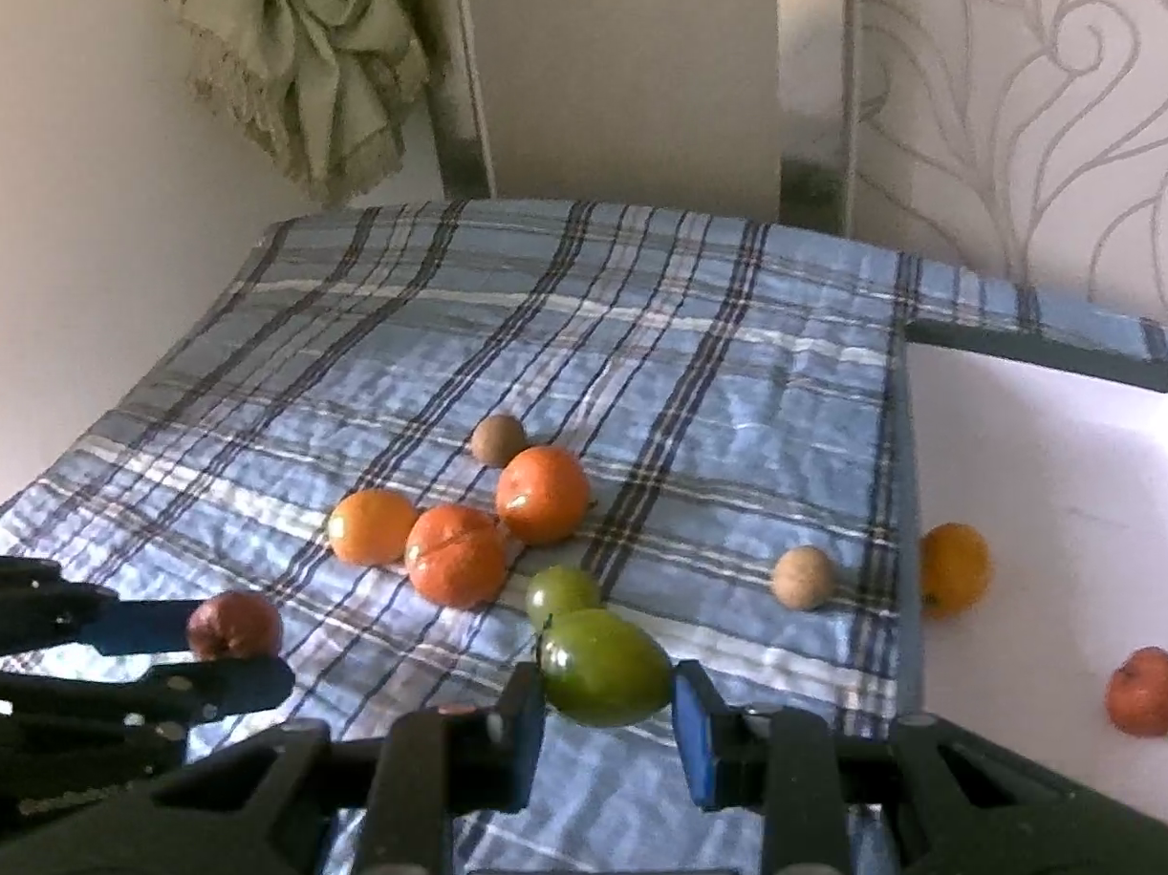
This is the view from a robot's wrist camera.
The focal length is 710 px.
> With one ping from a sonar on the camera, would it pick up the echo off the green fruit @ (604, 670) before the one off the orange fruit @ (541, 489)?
yes
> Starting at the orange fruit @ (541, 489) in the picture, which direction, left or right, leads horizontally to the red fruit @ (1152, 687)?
right
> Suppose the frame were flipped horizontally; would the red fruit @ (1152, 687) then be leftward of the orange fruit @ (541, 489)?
yes
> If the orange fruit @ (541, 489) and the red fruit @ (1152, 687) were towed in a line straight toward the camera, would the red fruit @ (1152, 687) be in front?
yes
